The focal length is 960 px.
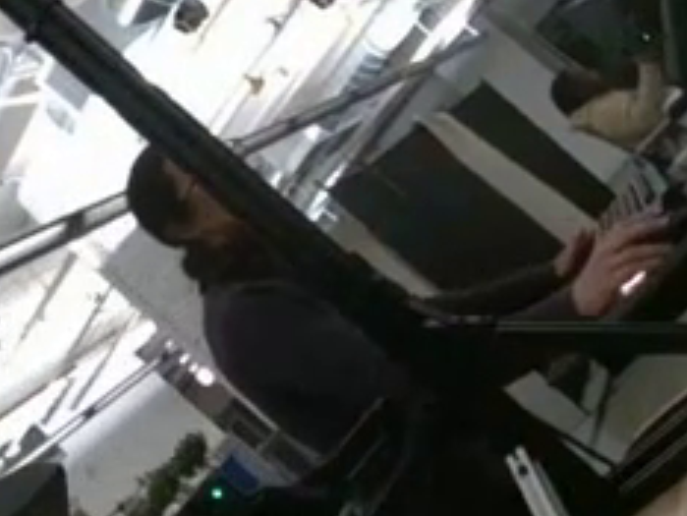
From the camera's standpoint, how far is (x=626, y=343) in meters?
0.75

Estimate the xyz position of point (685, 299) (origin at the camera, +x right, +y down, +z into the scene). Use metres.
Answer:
(0.376, 0.047, 1.079)

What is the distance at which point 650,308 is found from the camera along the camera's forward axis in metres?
1.09

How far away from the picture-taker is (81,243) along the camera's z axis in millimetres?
3968

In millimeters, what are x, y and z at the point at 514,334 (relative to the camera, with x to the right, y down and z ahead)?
(137, 63, 782)

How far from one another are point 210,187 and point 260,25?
11.963 feet

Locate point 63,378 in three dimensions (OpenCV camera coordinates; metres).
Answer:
(-1.230, 0.530, 4.116)

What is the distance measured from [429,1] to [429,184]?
80.5 cm

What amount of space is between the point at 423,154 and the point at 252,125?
805mm

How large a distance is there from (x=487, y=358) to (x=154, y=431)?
353.0 centimetres

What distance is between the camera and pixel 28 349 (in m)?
4.07

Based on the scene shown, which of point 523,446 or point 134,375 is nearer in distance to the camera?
point 523,446

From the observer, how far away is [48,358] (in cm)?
408.3

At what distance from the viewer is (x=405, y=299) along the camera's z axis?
813mm

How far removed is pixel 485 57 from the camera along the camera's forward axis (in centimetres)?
442.5

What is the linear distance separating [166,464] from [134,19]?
1.86m

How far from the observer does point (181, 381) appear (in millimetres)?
4214

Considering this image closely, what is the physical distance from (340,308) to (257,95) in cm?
363.7

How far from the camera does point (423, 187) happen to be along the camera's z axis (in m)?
4.48
